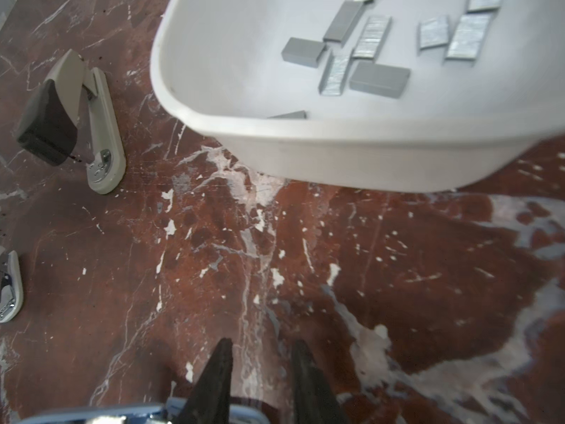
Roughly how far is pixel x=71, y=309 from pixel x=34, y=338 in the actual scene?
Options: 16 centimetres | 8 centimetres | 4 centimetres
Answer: 4 centimetres
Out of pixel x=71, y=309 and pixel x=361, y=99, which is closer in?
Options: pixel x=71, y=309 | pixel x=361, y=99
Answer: pixel x=361, y=99
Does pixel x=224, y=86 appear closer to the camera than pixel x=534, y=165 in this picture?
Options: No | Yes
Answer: No
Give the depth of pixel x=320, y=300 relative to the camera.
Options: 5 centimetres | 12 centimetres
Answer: 12 centimetres
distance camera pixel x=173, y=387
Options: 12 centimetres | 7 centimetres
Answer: 12 centimetres
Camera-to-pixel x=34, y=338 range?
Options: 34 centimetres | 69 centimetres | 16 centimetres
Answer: 16 centimetres
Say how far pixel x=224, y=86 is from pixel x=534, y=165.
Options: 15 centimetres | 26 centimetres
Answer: 15 centimetres
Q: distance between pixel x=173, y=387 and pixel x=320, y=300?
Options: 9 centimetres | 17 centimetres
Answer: 9 centimetres
